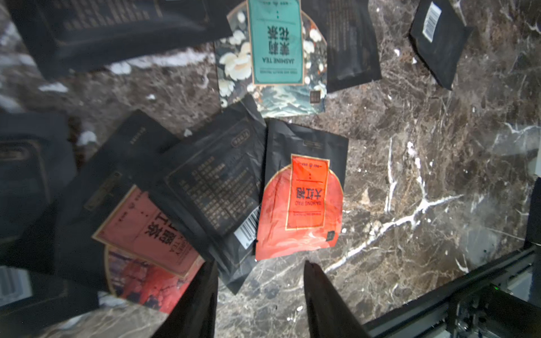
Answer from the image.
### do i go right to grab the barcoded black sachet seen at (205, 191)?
no

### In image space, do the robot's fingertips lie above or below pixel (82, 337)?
above

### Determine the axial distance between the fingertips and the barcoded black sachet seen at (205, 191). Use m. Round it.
0.03 meters

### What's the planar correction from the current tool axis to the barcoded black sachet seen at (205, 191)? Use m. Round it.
0.03 meters left, then 0.03 meters up

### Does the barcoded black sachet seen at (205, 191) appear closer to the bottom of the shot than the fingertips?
no

